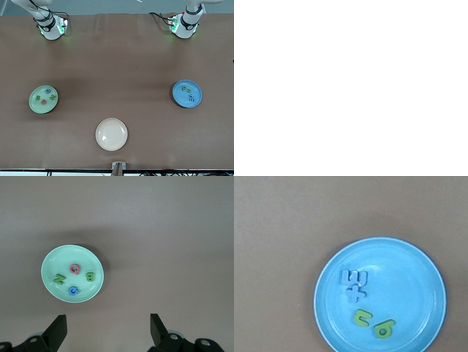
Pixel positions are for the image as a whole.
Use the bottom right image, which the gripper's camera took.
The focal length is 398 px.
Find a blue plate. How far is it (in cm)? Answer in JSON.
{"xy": [413, 290], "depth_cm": 61.8}
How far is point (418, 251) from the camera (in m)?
0.587
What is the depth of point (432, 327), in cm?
61.2
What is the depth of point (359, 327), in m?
0.624
